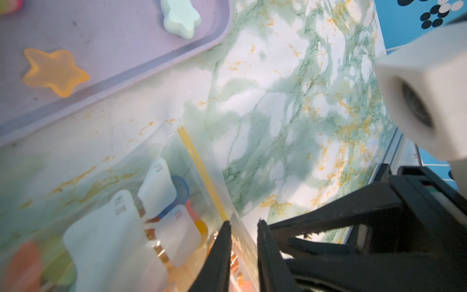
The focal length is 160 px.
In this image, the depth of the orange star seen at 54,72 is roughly three inches.
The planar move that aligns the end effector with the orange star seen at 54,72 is three inches left and three inches up.
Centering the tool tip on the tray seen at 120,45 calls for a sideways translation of three inches left.
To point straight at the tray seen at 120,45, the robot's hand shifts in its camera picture up.
